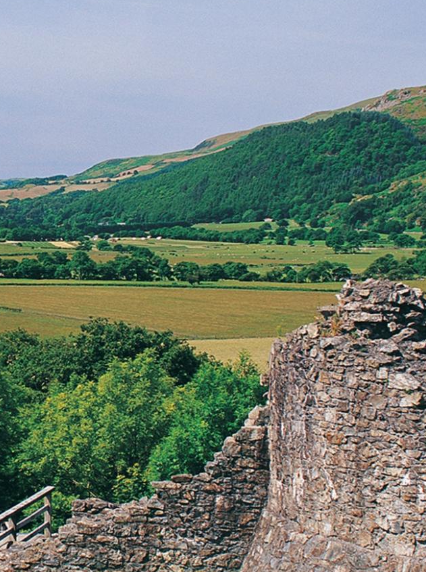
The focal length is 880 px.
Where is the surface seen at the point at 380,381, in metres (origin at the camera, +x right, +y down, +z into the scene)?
(2.36, 1.35, 12.50)

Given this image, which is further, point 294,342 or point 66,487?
point 66,487

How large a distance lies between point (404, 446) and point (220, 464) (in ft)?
17.1

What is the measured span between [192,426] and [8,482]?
244 inches

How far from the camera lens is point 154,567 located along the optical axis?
16.6 metres

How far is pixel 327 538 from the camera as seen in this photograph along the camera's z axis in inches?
517

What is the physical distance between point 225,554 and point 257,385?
23.3 m

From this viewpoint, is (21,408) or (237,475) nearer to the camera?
(237,475)

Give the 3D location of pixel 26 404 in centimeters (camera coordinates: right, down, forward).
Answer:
(-943, 603, 4454)

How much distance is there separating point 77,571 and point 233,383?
23.7 meters

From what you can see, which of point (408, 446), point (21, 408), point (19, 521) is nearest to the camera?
point (408, 446)

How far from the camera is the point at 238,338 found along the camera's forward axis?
234 ft

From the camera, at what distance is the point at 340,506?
13.0 m

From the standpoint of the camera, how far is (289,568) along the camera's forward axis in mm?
13550

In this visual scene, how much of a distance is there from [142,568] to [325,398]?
5.77 m

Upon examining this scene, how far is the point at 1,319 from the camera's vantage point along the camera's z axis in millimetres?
76259

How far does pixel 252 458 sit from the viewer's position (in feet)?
53.9

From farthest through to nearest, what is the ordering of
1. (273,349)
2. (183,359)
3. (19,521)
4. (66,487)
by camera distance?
(183,359), (66,487), (19,521), (273,349)

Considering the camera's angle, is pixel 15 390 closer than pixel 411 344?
No

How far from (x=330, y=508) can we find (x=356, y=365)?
2.22m

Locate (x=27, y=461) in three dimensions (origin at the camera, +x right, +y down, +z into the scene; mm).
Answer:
(-6071, 5751, 28825)

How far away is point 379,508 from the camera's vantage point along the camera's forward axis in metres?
12.4

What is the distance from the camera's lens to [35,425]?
33683mm
